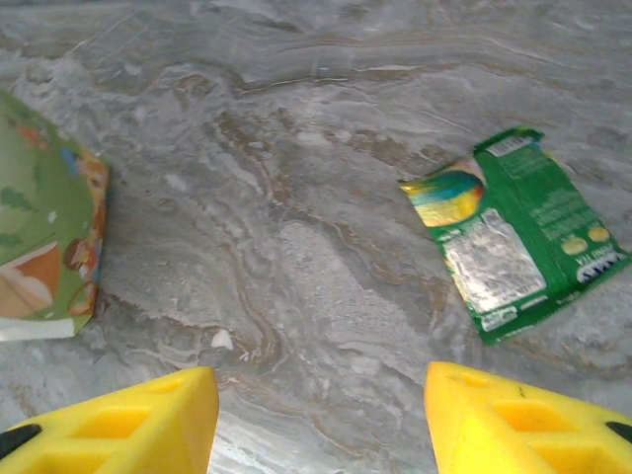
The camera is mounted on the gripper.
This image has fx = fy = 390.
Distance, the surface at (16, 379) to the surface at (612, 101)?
64.0 cm.

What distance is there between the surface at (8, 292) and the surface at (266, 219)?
21.7 cm.

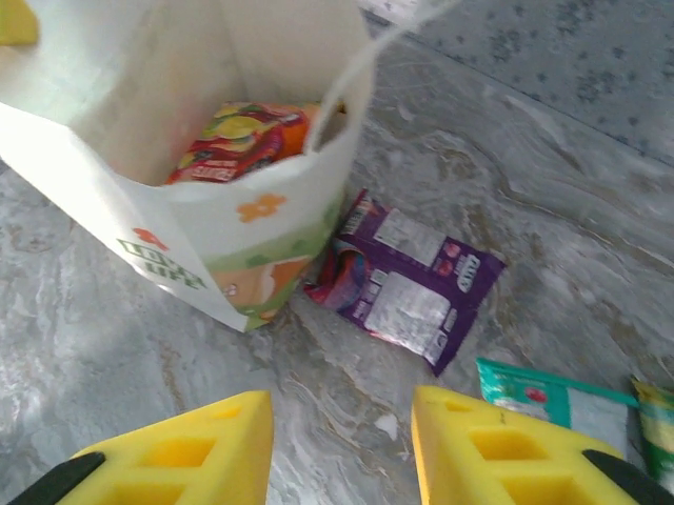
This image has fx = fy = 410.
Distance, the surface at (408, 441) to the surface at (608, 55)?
45.0 cm.

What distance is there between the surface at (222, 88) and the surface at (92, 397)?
31.0 cm.

